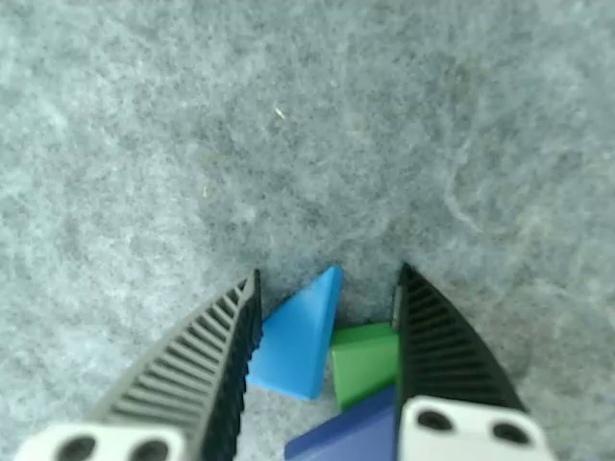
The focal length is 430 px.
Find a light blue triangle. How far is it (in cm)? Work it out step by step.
Pixel: (289, 360)
Opposite edges: (264, 321), (330, 334)
Span in the image = √((330 − 264)² + (334 − 321)²) = 67 px
True span ≈ 1.8 cm
Distance = focal length × true span / span in the image = 430 × 1.8 / 67 = 11.6 cm
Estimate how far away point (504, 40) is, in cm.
9.7
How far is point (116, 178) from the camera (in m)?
0.11
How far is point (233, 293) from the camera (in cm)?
11.0
